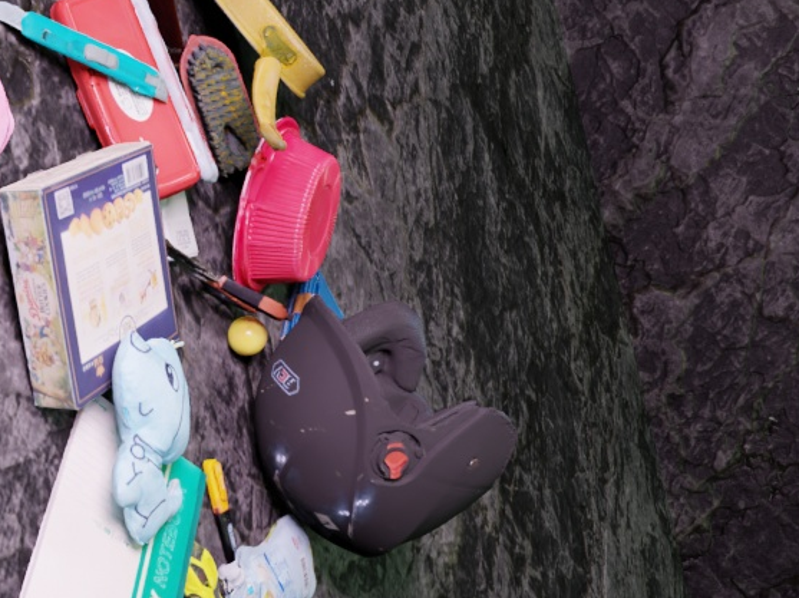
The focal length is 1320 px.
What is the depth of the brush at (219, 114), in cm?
135.1
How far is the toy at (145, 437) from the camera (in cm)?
107.0
